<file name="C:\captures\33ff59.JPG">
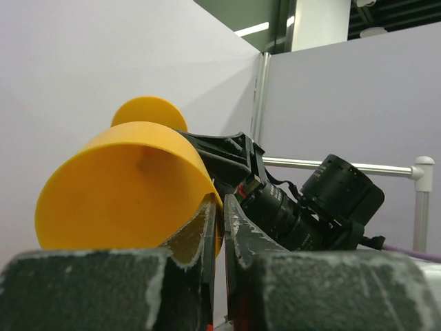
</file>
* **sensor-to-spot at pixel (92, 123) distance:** 0.525 metres
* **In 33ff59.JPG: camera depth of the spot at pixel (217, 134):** 0.808 metres
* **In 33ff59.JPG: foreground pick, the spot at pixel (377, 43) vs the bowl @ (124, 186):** the bowl @ (124, 186)
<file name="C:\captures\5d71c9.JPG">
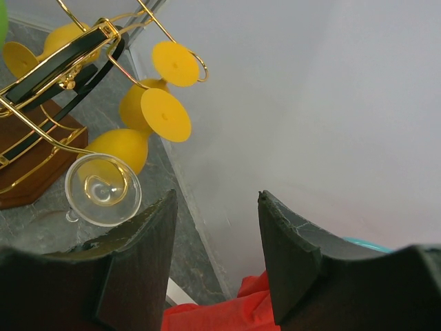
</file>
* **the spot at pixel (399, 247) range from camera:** 0.426 metres
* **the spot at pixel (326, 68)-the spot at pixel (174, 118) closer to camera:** the spot at pixel (174, 118)
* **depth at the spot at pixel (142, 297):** 0.079 metres
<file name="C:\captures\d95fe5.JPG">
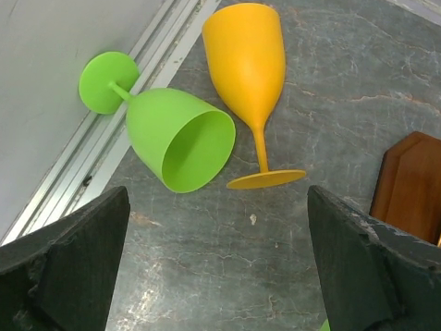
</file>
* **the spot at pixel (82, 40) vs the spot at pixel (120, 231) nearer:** the spot at pixel (120, 231)
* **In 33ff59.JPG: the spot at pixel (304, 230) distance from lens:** 0.267 metres
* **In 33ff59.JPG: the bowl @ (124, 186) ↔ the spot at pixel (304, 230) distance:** 0.184 metres
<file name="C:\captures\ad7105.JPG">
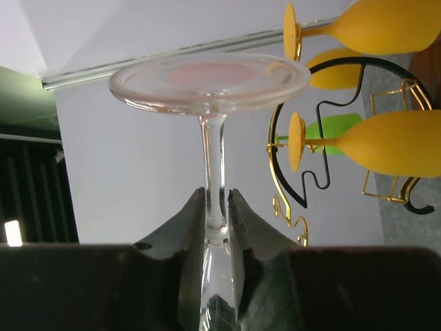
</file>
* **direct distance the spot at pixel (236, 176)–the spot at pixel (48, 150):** 2.203 metres
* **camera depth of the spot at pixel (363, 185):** 0.799 metres
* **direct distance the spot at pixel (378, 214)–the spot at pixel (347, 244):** 0.129 metres
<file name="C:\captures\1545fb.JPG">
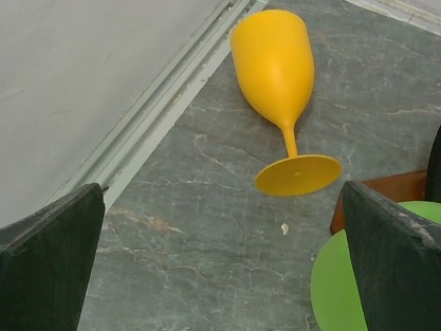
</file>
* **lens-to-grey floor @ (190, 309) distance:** 0.340 metres
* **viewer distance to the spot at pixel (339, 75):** 0.464 metres
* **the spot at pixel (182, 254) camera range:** 0.363 metres
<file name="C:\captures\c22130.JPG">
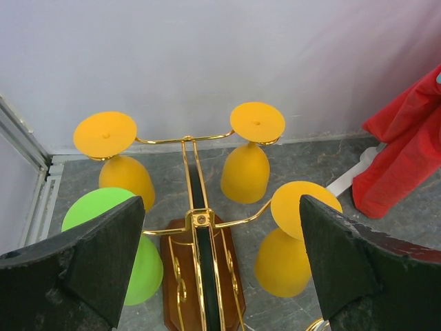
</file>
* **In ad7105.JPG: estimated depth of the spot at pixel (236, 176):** 0.834 metres
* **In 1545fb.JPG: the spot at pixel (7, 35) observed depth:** 0.294 metres
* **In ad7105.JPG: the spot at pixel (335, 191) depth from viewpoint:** 0.808 metres
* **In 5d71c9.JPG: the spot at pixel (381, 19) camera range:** 0.423 metres
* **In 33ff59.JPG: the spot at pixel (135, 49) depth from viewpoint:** 0.587 metres
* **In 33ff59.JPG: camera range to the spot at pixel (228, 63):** 0.828 metres
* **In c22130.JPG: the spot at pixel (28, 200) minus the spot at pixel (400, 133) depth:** 0.155 metres
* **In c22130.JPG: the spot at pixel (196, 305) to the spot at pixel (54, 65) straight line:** 0.474 metres
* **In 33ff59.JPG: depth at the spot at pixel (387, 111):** 0.708 metres
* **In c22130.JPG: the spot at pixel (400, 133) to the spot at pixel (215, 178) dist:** 0.364 metres
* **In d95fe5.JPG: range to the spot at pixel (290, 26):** 0.427 metres
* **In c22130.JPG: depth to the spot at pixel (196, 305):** 0.450 metres
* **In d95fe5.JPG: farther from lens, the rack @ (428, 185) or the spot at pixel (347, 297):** the rack @ (428, 185)
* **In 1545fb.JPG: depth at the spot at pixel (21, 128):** 0.351 metres
